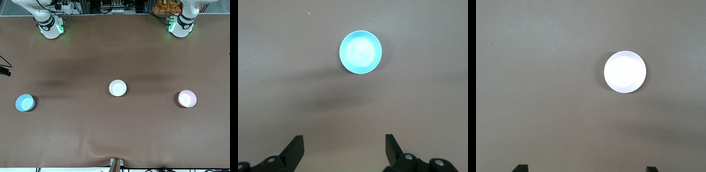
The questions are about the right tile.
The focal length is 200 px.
What's the range from the camera to the pink bowl at (624, 71)?

60.7 cm

Estimate depth: point (694, 79).

59.7 cm

How much distance separates the camera from point (604, 159)?

64.5 cm

What is the direct line distance between point (604, 159) and the pink bowl at (624, 71)?

29.8 cm

For this image, determine the depth of point (693, 138).

61.0 cm

